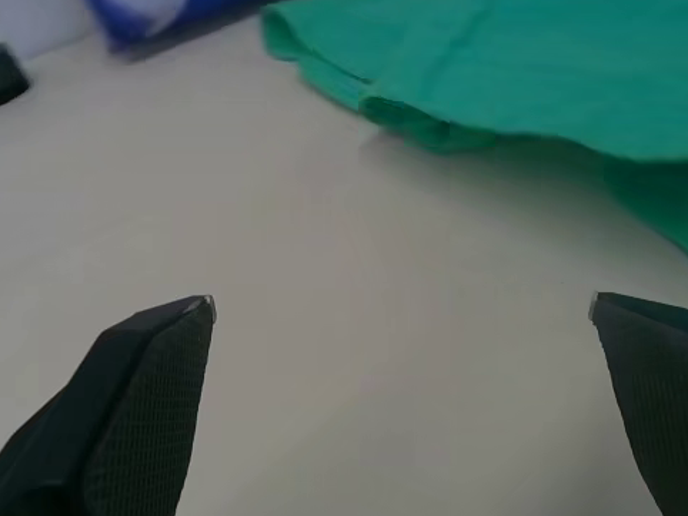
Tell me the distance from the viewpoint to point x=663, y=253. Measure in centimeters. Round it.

18 centimeters

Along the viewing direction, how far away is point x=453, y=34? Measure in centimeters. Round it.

28 centimeters

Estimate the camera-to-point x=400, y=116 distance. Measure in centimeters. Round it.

25 centimeters

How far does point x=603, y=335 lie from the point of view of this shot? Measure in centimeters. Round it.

10 centimeters

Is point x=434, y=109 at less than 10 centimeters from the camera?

No

